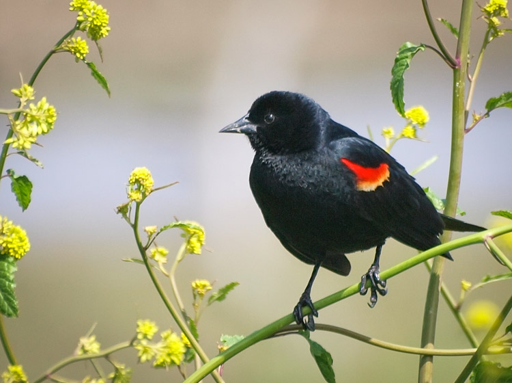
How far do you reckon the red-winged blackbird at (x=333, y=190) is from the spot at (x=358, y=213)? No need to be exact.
Roughly 21 millimetres.
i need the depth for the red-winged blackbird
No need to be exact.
Roughly 604 millimetres.
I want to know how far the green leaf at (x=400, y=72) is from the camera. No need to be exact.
Roughly 521 millimetres.
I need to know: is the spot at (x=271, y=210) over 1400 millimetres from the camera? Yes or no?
No.
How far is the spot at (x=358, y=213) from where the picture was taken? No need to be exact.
Roughly 609 millimetres.
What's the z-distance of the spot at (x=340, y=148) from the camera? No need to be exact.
Roughly 628 millimetres.
